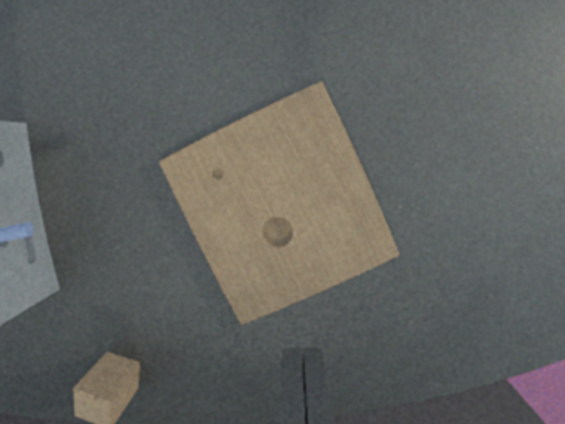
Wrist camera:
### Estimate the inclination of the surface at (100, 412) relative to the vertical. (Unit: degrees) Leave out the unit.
90

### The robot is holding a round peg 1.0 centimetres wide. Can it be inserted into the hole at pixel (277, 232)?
yep

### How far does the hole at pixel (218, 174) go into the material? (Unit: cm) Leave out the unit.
0.4

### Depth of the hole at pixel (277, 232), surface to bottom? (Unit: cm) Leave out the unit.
0.6

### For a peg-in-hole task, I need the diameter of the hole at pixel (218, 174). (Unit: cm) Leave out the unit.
0.8

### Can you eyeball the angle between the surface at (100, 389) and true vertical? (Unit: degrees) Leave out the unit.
1

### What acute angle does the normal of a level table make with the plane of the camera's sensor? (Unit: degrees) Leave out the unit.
82

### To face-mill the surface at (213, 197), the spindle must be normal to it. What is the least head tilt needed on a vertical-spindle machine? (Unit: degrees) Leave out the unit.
0

